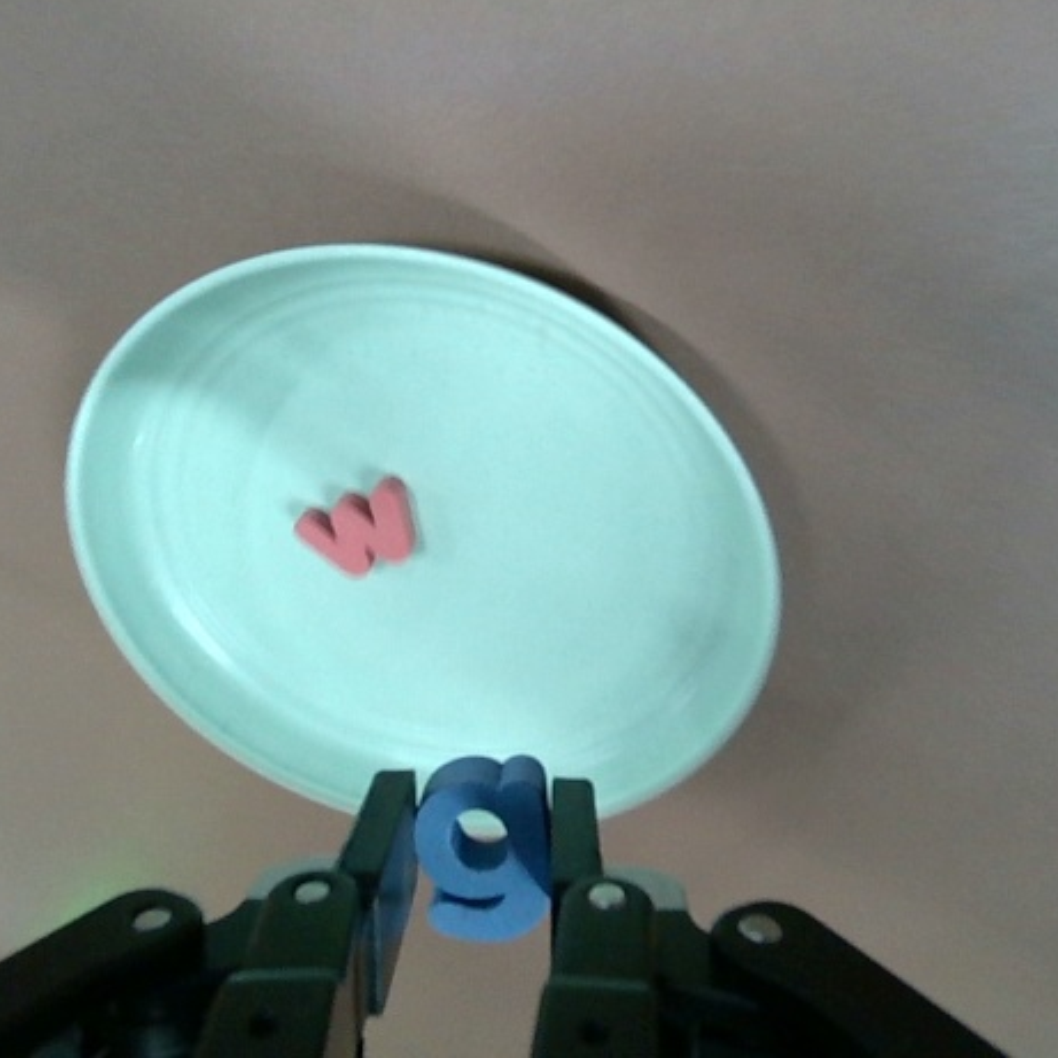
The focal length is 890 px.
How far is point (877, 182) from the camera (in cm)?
19.7
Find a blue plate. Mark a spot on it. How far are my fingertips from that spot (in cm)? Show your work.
Where the fingertips would meet: at (481, 853), depth ~ 16.4 cm
Blue plate: at (579, 611), depth ~ 27.0 cm
Forward = object depth - fingertip depth = 27.0 - 16.4 = 10.6 cm
Right of the fingertips ~ 2.3 cm
Down from the fingertips ~ -3.4 cm
Total distance = sqrt(forward**2 + right**2 + down**2) = sqrt(10.6**2 + 2.3**2 + (-3.4)**2) = 11.4 cm
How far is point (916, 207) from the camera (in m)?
0.199
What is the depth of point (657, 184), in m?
0.204
